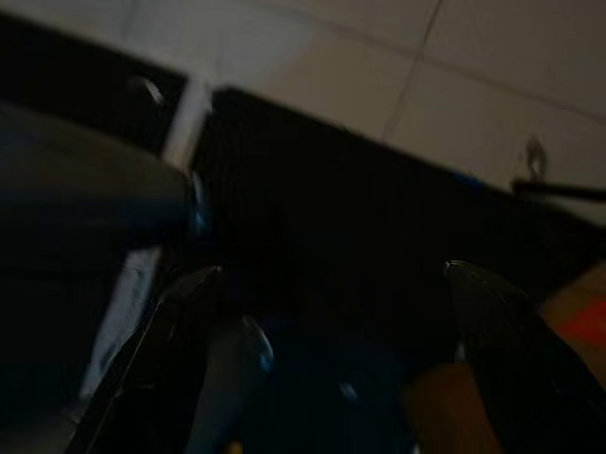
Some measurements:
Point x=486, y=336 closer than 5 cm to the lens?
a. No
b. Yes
a.
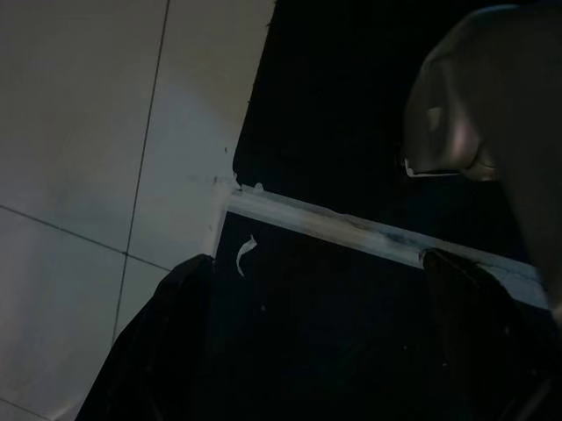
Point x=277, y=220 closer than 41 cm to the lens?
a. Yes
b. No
b.
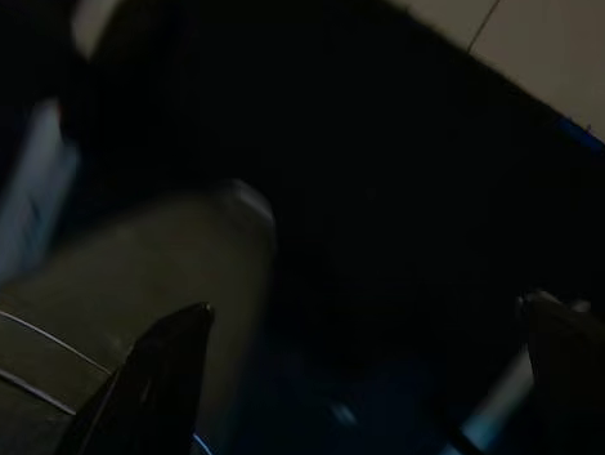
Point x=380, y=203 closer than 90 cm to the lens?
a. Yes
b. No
a.
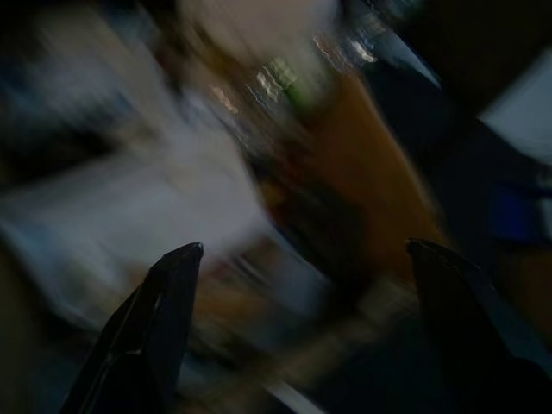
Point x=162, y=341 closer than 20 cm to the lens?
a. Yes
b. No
a.
